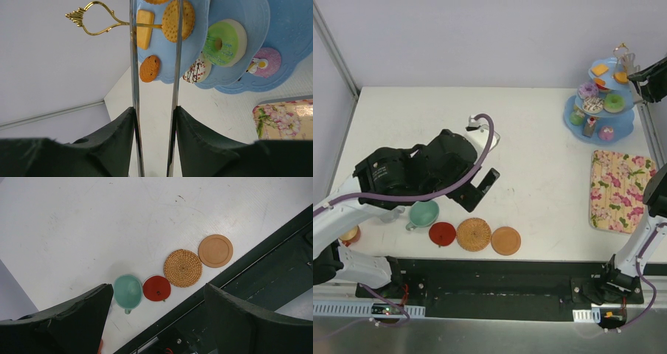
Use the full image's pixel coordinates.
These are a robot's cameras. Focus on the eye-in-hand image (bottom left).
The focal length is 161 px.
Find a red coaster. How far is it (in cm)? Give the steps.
Position in the image: (157, 288)
Edge pixels: (143, 288), (171, 288)
Span in the image = 171 − 143 = 28 px
Actual span ≈ 8.4 cm
Depth = focal length × actual span / span in the image = 161 × 8.4 / 28 = 48.3 cm
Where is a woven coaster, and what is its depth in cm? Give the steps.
Position in the image: (183, 268)
Edge pixels: (163, 268), (202, 268)
Span in the image = 202 − 163 = 39 px
Actual span ≈ 10.7 cm
Depth = focal length × actual span / span in the image = 161 × 10.7 / 39 = 44.2 cm
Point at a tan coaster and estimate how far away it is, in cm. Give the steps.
Position in the image: (216, 250)
Edge pixels: (198, 251), (233, 251)
Span in the image = 233 − 198 = 35 px
Actual span ≈ 9.0 cm
Depth = focal length × actual span / span in the image = 161 × 9.0 / 35 = 41.4 cm
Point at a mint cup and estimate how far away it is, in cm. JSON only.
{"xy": [127, 291], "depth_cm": 48.2}
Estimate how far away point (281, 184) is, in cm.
39.6
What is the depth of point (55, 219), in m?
0.524
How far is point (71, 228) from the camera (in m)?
0.516
